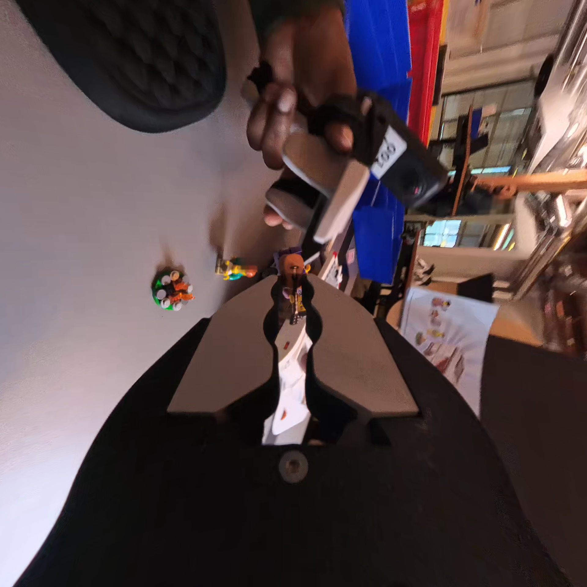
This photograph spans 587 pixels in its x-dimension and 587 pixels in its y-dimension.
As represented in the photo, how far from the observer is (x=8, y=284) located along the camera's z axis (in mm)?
123

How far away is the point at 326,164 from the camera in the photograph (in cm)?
15.6

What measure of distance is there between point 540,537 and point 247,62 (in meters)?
0.651

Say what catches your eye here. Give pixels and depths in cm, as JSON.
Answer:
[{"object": "blue bag", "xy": [382, 46], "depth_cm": 44.5}, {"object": "grey table", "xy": [79, 222], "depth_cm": 14.5}, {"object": "black cushion", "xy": [133, 57], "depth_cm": 14.0}, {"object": "printed sheet", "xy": [444, 333], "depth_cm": 39.6}, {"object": "brown guitar", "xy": [290, 270], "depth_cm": 13.6}]

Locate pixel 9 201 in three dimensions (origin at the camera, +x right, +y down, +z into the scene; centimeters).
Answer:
(-13.8, -4.5, 12.0)

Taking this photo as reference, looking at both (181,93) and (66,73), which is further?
(181,93)

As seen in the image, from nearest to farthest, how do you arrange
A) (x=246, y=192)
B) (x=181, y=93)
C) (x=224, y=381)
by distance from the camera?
1. (x=224, y=381)
2. (x=181, y=93)
3. (x=246, y=192)

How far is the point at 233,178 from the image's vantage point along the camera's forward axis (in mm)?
249

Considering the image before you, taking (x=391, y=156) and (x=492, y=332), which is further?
(x=492, y=332)

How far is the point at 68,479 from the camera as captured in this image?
158 millimetres

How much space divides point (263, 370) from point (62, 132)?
17.0 centimetres

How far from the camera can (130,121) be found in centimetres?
15.4

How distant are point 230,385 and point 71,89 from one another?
182 millimetres

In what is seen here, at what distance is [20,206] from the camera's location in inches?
4.84

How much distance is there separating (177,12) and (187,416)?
238mm

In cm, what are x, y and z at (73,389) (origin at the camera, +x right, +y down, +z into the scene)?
(-13.7, 6.0, 15.4)

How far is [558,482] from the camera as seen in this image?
1.081 feet

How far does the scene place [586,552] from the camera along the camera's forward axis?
30.8cm
